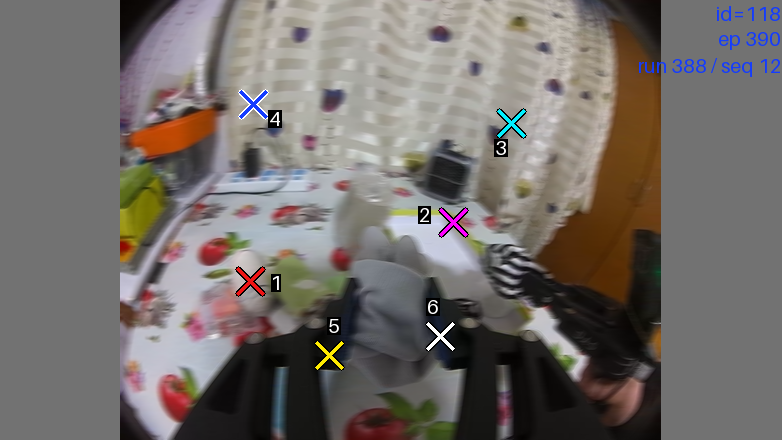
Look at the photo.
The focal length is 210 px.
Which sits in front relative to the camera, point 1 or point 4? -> When point 1 and point 4 are compared by distance to the camera, the closer is point 1.
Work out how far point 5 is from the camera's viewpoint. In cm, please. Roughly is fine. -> Seen from the camera, point 5 lies at a depth of 6 centimeters.
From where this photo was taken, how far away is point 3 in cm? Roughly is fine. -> Point 3 has a depth from the camera of 50 centimeters.
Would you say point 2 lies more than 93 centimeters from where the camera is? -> Nope.
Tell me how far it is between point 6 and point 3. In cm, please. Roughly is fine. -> Point 6 and point 3 sit about 66 centimeters from each other.
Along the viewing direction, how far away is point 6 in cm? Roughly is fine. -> The camera is separated from point 6 by 8 centimeters.
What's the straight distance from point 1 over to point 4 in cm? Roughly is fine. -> Point 4 lies at a distance from point 1 of about 48 centimeters.
